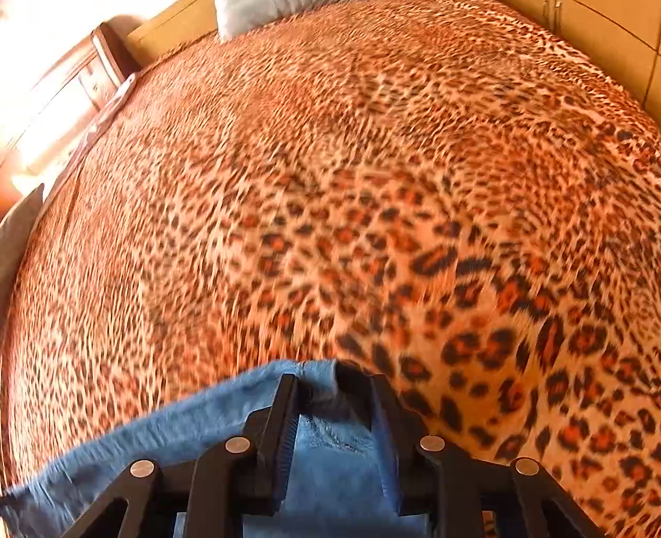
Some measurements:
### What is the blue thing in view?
It is a piece of blue fabric, possibly a garment.

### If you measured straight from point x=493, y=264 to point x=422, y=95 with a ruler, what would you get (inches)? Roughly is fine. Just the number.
8

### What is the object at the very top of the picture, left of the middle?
A pale grey pillow or cushion

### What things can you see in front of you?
Leopard-print cover, blue fabric, pale cushions, wooden furniture, gripper fingers

